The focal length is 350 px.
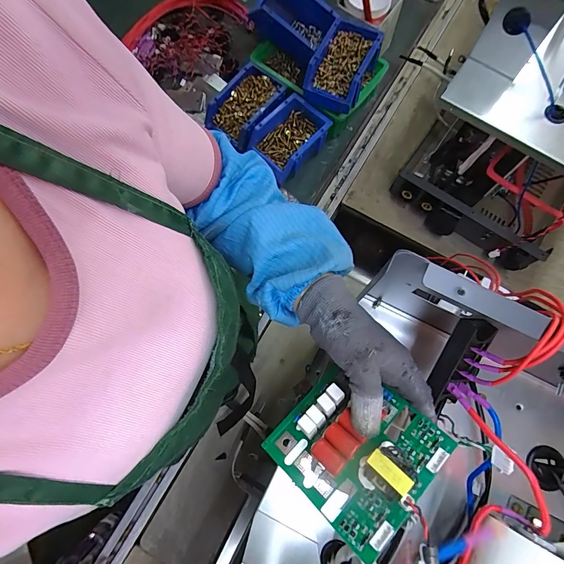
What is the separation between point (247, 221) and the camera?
333mm

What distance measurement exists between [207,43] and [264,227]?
0.68 m

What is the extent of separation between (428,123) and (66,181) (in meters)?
0.82

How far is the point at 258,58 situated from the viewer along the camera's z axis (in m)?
0.74

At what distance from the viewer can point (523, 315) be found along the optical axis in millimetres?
249

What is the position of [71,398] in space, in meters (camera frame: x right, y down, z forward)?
(-0.120, 0.067, 0.198)

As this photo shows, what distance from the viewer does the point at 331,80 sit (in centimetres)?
69.2

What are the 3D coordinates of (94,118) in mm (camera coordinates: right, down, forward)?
(-101, -88, 191)

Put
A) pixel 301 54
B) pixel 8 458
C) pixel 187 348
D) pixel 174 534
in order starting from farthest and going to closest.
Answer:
pixel 301 54, pixel 174 534, pixel 187 348, pixel 8 458

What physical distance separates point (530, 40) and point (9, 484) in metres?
0.66

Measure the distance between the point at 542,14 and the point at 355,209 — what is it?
404 mm

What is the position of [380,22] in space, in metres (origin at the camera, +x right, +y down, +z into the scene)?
(0.209, -0.547, 0.742)

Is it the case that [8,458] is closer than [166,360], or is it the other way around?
[8,458]

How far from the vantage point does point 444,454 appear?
0.28 metres

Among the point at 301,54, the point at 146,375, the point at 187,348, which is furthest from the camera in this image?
the point at 301,54

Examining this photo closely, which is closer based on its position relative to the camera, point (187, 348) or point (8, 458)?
point (8, 458)

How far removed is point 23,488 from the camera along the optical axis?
185 millimetres

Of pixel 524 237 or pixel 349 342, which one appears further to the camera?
pixel 524 237

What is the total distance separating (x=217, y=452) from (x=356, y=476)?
1.350ft

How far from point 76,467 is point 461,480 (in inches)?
16.53

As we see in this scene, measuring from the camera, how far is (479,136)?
60.0 centimetres

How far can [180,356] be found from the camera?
0.25 meters

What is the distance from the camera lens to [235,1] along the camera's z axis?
2.800 feet
